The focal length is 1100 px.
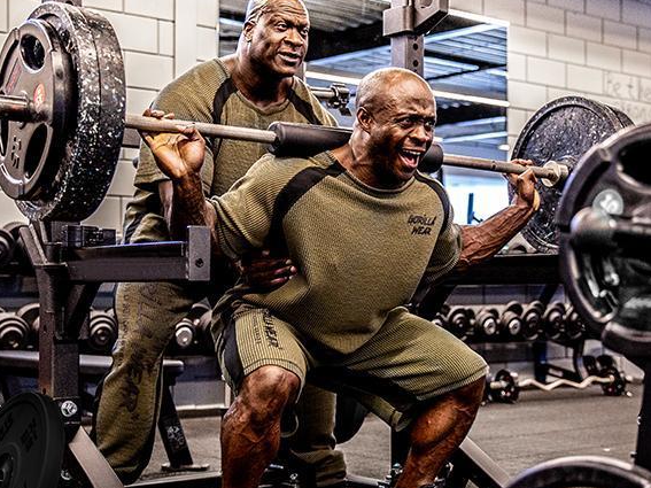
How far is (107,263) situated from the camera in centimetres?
230

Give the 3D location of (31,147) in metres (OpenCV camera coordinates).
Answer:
(-0.63, -0.21, 2.38)

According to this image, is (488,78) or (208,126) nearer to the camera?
(208,126)

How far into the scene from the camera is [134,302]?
9.40 ft

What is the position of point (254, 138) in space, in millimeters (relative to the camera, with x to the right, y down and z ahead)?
(-155, -230, 2404)

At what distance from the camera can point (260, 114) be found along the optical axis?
294 cm

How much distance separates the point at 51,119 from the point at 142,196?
802 mm

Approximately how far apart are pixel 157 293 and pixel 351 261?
2.25ft

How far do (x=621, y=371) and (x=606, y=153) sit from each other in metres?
6.17

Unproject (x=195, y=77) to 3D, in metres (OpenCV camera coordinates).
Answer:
(-0.34, -0.43, 2.90)

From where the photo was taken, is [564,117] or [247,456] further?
[564,117]

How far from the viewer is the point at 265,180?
93.8 inches

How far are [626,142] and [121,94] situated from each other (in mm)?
1248

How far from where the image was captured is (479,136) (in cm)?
1072

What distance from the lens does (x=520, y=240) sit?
6.05 metres

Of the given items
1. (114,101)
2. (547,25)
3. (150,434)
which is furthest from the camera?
(547,25)

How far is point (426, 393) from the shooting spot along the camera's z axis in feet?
8.38

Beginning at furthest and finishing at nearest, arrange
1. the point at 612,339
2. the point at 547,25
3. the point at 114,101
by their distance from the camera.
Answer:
the point at 547,25 > the point at 114,101 > the point at 612,339

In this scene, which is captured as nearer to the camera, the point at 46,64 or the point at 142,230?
the point at 46,64

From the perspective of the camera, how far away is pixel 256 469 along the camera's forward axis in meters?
2.30

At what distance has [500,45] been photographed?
7289 millimetres

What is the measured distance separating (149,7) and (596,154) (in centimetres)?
461

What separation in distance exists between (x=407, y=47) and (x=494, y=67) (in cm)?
489
